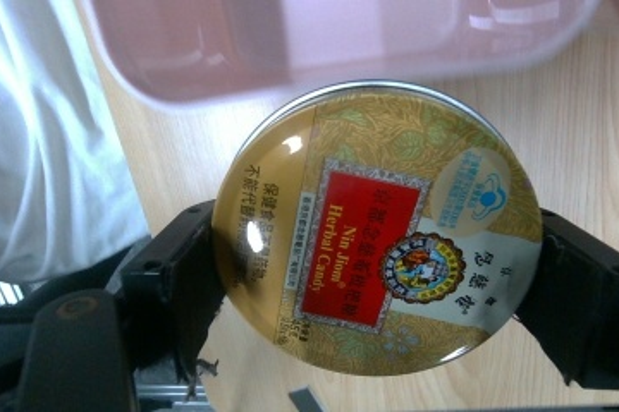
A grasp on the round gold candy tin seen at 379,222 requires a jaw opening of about 6.9 cm.
